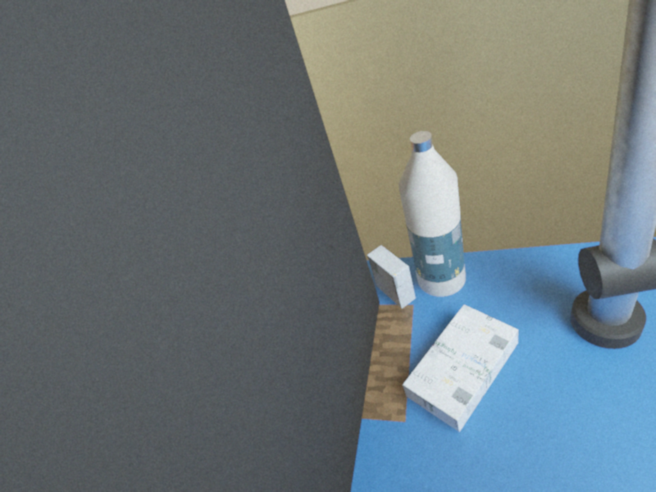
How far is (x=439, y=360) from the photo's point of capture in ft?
2.168

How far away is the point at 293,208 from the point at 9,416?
31.7 cm

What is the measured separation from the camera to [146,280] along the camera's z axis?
0.835ft

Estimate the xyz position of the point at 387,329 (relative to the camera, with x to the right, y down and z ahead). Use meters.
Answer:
(0.106, 0.149, 0.773)

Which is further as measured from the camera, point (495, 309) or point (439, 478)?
point (495, 309)

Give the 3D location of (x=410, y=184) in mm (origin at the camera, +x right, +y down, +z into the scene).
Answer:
(122, -90, 642)

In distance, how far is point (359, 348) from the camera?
67.6cm

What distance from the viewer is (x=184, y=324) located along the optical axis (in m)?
0.285

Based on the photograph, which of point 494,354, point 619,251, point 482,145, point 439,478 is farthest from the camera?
point 482,145

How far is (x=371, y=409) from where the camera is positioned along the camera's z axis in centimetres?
67.9

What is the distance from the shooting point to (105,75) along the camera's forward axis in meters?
0.233

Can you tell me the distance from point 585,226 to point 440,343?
0.782m

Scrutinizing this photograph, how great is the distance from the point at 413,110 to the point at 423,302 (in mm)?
487

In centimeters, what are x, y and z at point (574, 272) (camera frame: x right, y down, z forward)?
(42.7, 4.6, 75.1)

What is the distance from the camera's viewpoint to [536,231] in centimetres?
124.4

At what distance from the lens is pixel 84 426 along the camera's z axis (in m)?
0.211

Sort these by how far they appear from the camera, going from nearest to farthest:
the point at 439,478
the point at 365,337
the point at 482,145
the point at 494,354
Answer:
the point at 439,478 < the point at 494,354 < the point at 365,337 < the point at 482,145

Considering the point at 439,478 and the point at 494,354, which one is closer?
the point at 439,478

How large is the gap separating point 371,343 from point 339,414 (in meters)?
0.197

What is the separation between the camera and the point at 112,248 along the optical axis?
9.15 inches

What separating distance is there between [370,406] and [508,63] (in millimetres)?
754

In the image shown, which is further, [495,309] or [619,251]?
[495,309]

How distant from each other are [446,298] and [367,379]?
0.208 metres
